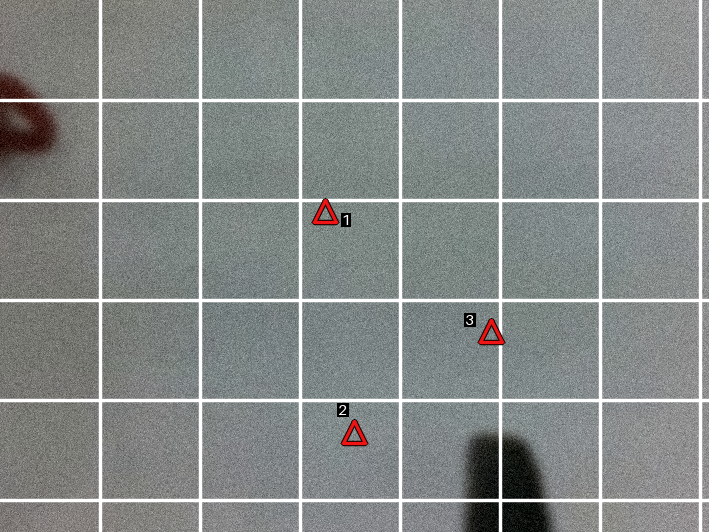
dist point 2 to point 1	137 mm
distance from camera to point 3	524 mm
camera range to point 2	497 mm
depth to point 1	559 mm
